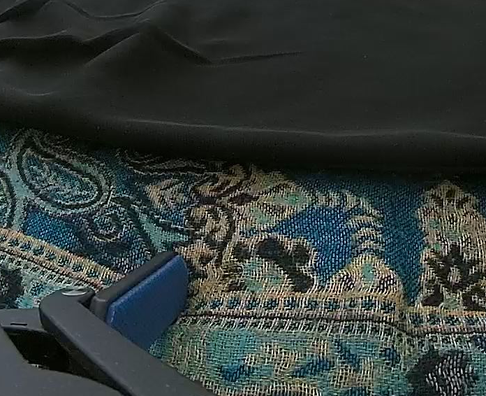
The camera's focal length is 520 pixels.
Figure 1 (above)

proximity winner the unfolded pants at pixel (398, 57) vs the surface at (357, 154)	The surface at (357, 154).
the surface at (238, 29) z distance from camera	26 centimeters.
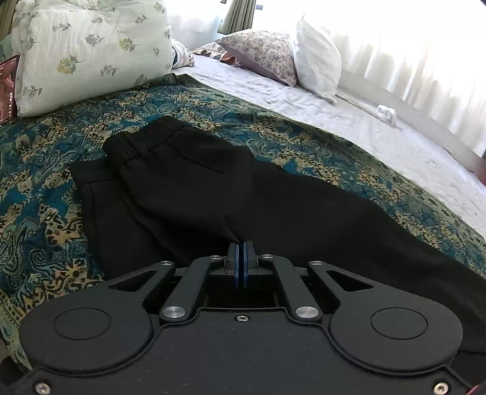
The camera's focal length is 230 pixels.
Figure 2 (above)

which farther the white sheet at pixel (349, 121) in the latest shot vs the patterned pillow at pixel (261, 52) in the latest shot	The patterned pillow.
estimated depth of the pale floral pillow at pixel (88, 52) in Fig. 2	32 centimeters.
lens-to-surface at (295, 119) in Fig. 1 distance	20 centimeters.
